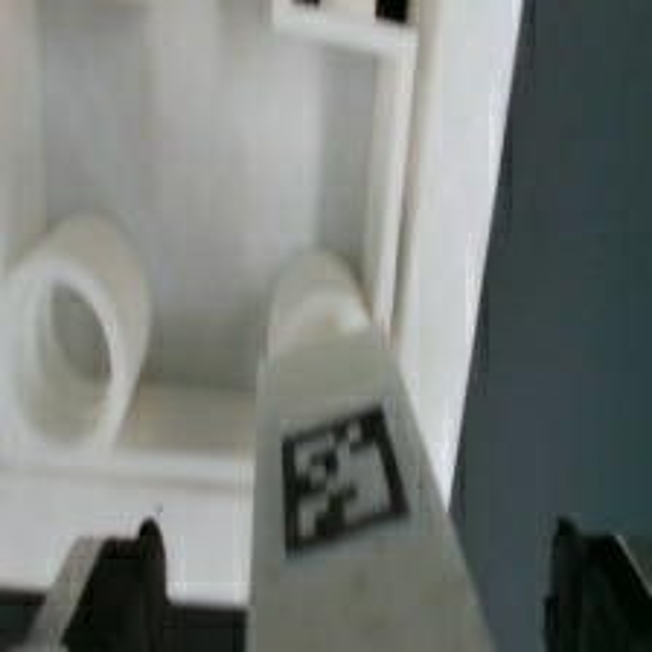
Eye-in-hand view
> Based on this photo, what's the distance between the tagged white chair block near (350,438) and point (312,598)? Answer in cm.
Roughly 2.3 centimeters.
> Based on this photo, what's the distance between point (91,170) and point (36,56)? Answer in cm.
Roughly 2.1 centimeters.
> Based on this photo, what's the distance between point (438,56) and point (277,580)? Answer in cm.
Roughly 8.1 centimeters.
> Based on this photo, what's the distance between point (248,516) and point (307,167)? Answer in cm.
Roughly 6.1 centimeters.
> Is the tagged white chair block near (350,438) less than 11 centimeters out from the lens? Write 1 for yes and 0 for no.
1
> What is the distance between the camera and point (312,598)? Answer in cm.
Roughly 6.7 centimeters.
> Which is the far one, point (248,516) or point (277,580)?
Point (248,516).
